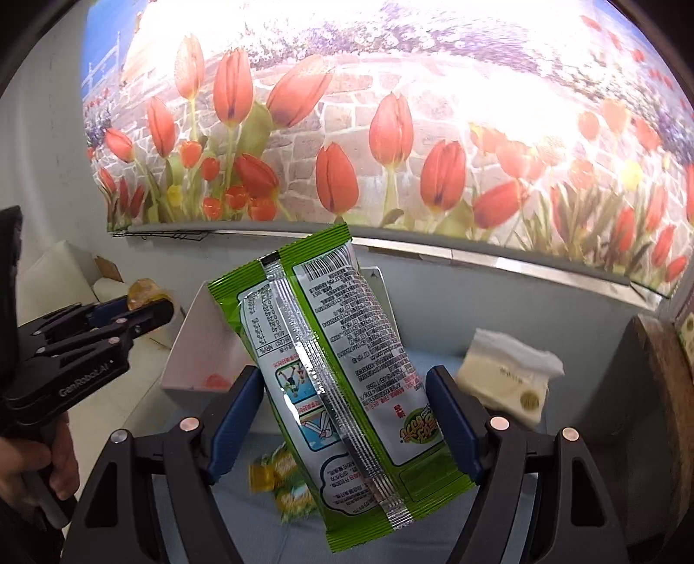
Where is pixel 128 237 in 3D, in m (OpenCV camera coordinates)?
(-0.699, -0.200, 0.645)

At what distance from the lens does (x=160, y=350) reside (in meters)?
0.763

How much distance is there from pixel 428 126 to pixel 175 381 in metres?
0.448

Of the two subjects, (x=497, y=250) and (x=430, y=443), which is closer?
(x=430, y=443)

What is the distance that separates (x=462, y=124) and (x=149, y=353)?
104.2 centimetres

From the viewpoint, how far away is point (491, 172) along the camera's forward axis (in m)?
0.271

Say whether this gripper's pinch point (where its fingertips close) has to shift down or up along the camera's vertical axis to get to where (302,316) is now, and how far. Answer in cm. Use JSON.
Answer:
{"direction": "up", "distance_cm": 2.9}

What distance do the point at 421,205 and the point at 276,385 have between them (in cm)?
30.6

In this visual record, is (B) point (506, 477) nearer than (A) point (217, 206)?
Yes

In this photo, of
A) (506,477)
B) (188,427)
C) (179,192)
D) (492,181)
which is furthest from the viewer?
(179,192)

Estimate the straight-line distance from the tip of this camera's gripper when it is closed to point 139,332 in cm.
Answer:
13.3

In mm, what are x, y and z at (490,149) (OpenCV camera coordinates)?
(181, -184, 253)

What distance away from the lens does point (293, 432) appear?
0.101 meters

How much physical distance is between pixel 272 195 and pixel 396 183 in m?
0.188

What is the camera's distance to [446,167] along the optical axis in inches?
11.35

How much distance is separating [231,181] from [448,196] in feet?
1.092

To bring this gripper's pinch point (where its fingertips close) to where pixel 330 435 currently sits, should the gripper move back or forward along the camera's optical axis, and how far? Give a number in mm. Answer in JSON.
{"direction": "back", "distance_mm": 29}

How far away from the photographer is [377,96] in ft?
0.835

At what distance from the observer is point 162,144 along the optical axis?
14.42 inches

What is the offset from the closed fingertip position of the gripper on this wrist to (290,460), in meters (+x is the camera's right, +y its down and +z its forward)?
(-0.065, 0.161, 0.151)

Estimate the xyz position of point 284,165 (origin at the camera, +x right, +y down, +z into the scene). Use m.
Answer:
(-0.084, -0.194, 0.347)

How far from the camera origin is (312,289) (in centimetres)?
12.2

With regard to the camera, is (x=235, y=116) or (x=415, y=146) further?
(x=235, y=116)

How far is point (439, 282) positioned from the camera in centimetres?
43.8

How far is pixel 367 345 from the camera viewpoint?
11.3cm

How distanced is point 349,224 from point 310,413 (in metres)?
0.315

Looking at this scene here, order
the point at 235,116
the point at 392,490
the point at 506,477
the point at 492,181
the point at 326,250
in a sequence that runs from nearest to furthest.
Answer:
the point at 506,477 → the point at 392,490 → the point at 326,250 → the point at 492,181 → the point at 235,116
